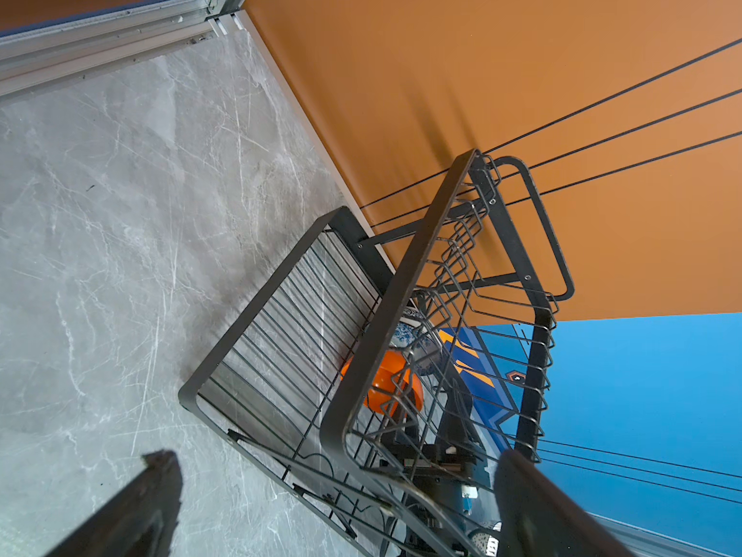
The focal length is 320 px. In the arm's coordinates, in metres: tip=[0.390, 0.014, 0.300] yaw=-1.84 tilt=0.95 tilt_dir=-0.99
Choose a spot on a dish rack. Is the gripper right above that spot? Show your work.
Dish rack: at (286, 351)
Where the gripper would land: (126, 392)
Gap right in the image ≈ 0.170 m
Gap up in the image ≈ 0.033 m
Image right, in the arm's axes = (cos(yaw), sin(yaw)) = (cos(-1.84), sin(-1.84)) = (-0.266, -0.964)
Image up, in the arm's axes = (-sin(yaw), cos(yaw)) = (0.964, -0.266)
Move = gap right × image right + gap up × image up = 0.170 × (-0.266, -0.964) + 0.033 × (0.964, -0.266) = (-0.013, -0.173) m
Goal = tip + move = (0.390, 0.014) + (-0.013, -0.173) = (0.377, -0.159) m
Distance to move = √((-0.013)² + (-0.173)²) = 0.173 m
Lined up (within 0.02 m)? 0.173 ≥ 0.02, so no
